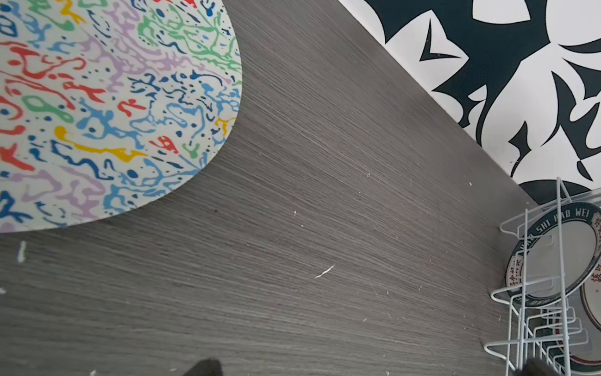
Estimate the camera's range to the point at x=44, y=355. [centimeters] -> about 17.8 cm
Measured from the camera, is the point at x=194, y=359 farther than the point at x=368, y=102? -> no
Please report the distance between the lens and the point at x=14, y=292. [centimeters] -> about 18.2 cm
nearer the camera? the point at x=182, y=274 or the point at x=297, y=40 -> the point at x=182, y=274
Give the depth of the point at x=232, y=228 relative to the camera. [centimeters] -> about 24.7 cm
